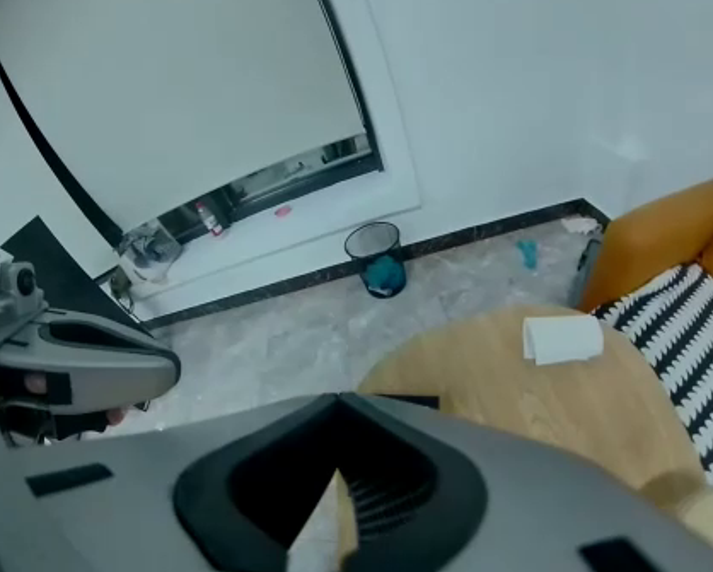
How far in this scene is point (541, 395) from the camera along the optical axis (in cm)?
31.4

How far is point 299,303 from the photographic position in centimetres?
129.3

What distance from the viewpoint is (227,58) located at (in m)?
0.725

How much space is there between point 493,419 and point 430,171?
0.916 meters

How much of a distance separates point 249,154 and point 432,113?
783 mm

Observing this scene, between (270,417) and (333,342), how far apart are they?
3.307 feet

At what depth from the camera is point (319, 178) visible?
4.093 feet

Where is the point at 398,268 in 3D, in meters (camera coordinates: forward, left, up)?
(1.143, -0.188, 0.076)

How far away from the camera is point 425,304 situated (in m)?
1.052

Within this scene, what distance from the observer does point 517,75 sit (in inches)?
27.32

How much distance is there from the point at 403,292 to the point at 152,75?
1.502 meters

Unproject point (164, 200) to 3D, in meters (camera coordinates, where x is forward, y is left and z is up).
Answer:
(1.139, 1.045, 0.460)

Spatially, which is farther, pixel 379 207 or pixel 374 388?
pixel 379 207

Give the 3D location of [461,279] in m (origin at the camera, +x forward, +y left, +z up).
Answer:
(1.079, -0.455, 0.027)

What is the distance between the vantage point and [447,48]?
0.650 meters

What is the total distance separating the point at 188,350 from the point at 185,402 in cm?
34.4

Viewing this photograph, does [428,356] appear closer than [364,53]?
Yes

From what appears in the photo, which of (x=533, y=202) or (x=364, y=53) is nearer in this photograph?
(x=364, y=53)

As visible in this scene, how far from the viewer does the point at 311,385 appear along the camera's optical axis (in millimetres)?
955

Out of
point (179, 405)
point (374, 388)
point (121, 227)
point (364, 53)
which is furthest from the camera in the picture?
point (121, 227)

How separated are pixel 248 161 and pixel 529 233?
54.21 inches

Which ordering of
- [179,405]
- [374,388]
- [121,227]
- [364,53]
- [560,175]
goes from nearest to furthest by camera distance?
[374,388]
[364,53]
[560,175]
[179,405]
[121,227]

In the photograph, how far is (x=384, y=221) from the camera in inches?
43.35
